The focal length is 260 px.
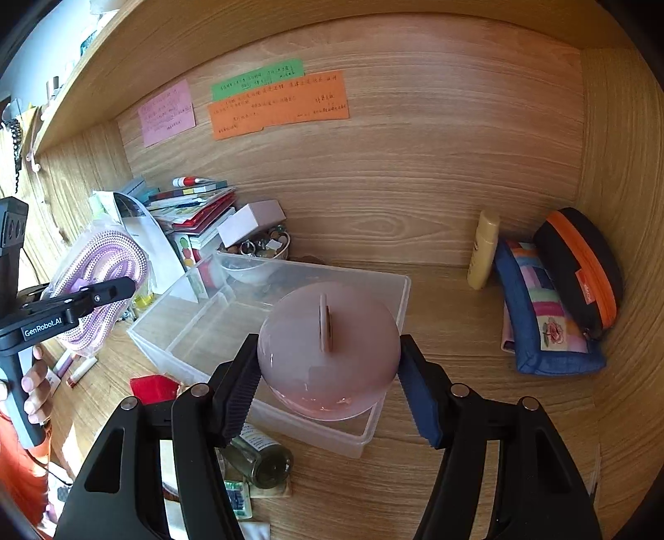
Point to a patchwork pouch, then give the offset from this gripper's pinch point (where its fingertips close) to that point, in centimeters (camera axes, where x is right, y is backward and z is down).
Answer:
(544, 320), offset (19.8, -4.2, 0.4)

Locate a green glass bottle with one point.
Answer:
[262,457]

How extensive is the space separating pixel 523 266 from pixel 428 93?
22.0 centimetres

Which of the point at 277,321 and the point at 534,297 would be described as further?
the point at 534,297

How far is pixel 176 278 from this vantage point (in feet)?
1.119

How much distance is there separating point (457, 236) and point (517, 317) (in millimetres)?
152

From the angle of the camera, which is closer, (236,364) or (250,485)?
(236,364)

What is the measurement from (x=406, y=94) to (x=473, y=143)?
96 mm

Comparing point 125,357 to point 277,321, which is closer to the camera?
point 277,321

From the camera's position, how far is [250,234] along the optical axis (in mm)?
329

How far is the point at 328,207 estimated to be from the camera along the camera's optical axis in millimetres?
349

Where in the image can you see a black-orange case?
(581,266)

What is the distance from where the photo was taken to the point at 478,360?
0.732 ft

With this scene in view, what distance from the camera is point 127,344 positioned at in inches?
11.78

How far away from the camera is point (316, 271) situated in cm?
26.6

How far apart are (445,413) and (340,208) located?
0.311 metres

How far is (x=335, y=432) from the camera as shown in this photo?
0.424 ft

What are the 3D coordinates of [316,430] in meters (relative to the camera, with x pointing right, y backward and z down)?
(-0.007, -0.133, 0.092)

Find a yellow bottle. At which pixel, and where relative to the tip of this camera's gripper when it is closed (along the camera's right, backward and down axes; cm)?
(484, 249), offset (18.2, -13.2, -6.7)

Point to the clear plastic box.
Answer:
(390, 287)

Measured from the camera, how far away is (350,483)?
0.155m

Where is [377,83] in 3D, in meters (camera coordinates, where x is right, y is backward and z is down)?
(0.056, -0.228, -0.220)
